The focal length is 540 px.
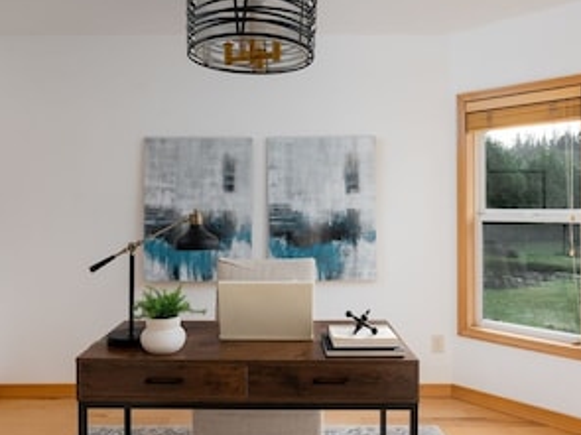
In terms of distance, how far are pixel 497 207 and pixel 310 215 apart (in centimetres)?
120

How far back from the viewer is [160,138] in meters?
3.52

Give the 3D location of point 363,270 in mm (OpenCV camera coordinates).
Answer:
(471, 342, 3557)

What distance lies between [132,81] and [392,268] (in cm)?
211

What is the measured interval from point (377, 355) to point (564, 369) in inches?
73.8

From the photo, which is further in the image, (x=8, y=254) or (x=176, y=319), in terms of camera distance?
(x=8, y=254)

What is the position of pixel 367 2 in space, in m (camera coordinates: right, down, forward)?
(0.43, -1.20, 3.00)

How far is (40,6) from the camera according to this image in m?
3.02

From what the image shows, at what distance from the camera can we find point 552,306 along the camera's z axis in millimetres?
3304

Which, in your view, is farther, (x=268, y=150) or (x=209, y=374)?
(x=268, y=150)

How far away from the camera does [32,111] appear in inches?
139

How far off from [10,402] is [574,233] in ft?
12.0

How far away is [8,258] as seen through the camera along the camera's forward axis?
140 inches

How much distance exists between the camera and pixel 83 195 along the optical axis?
3560mm

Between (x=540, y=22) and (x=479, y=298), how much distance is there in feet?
5.67

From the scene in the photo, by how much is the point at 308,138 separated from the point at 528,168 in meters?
1.38

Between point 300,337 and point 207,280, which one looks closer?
point 300,337

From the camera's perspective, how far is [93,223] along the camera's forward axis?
3562 mm

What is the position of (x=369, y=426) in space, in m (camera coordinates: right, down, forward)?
(0.45, 1.21, 3.19)

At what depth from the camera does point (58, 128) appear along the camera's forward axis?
3540 millimetres

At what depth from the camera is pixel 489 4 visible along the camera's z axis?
3.04m
